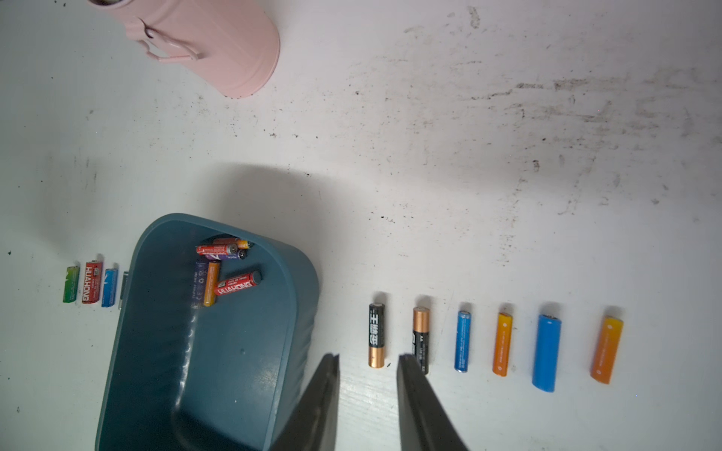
What planar nudge makes the fingers point straight at the box at pixel (x=218, y=371)?
=> Translate 150 mm to the left and 157 mm down.
How far past the fingertips, in the pointing direction, is the box at pixel (x=218, y=371)?
=> 108 mm in the pointing direction.
